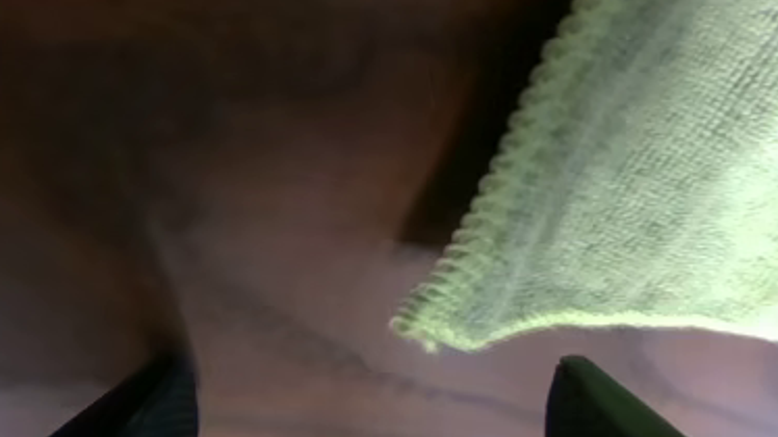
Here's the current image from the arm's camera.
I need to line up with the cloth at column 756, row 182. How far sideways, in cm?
7.9 centimeters right
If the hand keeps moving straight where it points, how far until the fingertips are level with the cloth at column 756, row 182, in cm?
Approximately 4.8 centimeters
